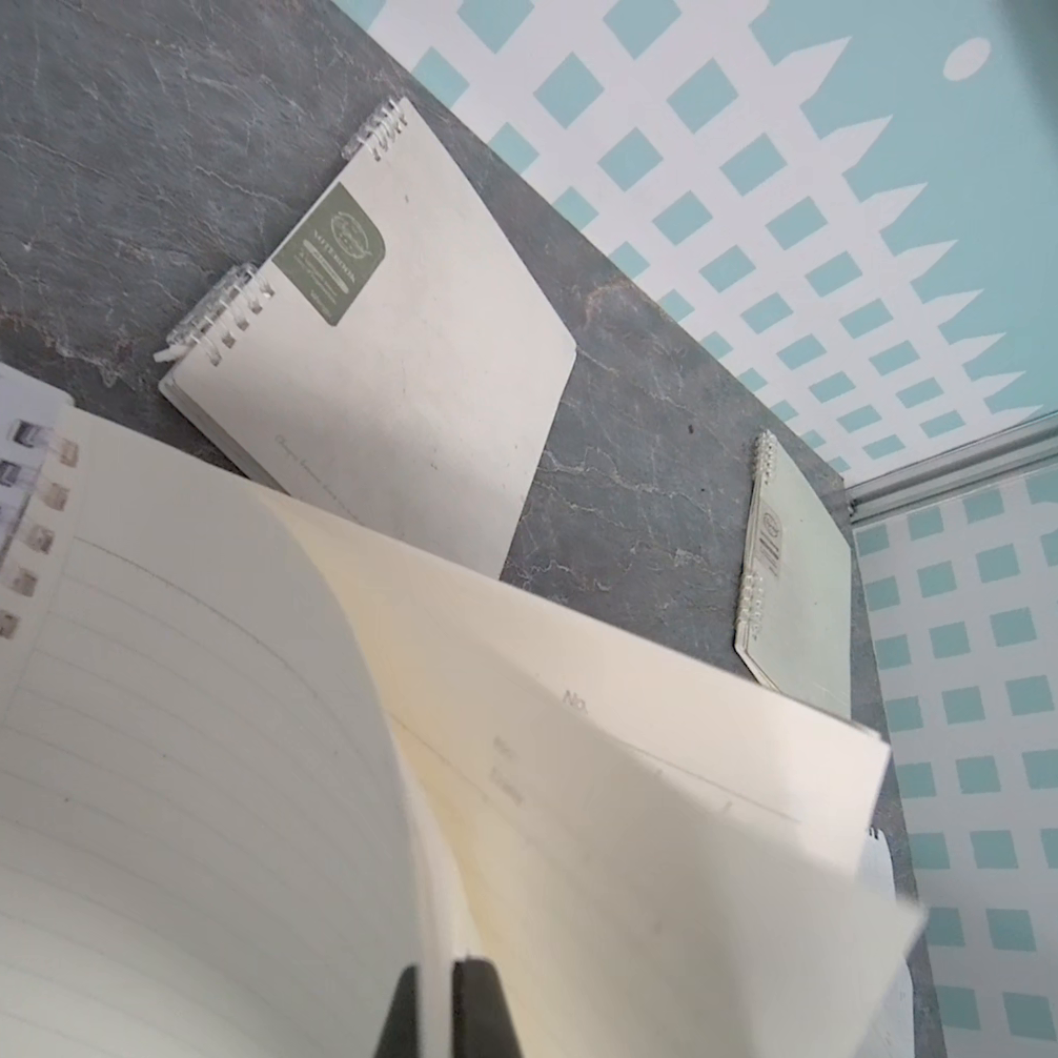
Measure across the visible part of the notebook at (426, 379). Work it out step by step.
Actual size: about 14.6 cm
Edge pixels: (282, 245), (532, 477)
Apparent size = sqrt((532 - 282)^2 + (477 - 245)^2) = 341 px
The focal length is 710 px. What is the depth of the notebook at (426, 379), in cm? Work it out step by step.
Distance = focal length * actual size / apparent size = 710 * 14.6 / 341 = 30.4 cm
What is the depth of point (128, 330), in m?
0.231
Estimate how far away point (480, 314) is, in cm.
34.3
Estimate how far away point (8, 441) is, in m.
0.197
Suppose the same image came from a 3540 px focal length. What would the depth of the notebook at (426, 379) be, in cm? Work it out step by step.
Distance = focal length * actual size / apparent size = 3540 * 14.6 / 341 = 151.6 cm
